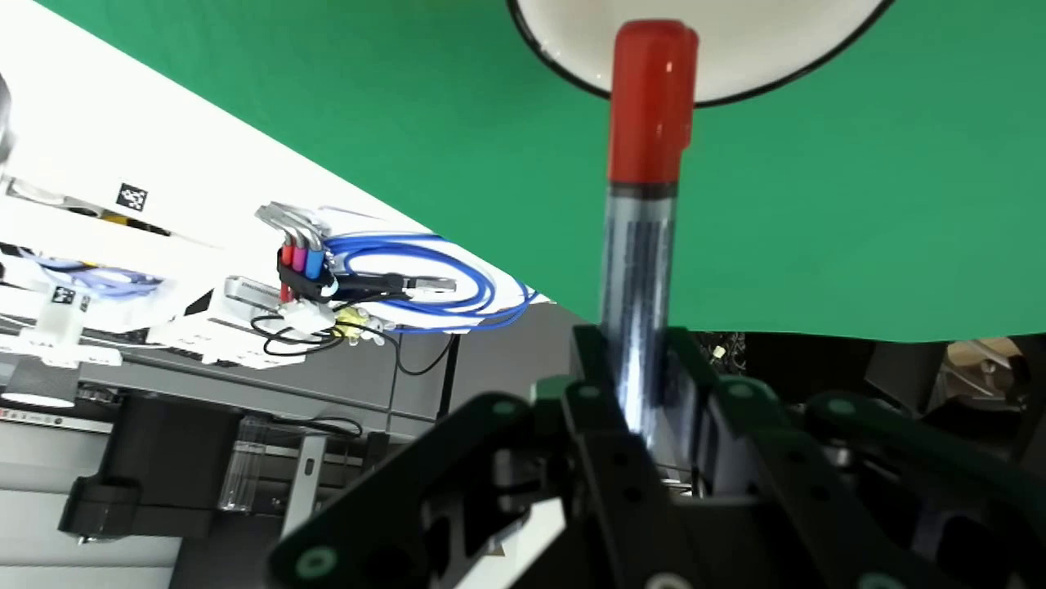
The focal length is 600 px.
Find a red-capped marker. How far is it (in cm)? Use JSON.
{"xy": [655, 46], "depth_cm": 12.9}
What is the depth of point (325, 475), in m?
1.79
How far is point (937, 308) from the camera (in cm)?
54.1
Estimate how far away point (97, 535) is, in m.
1.28
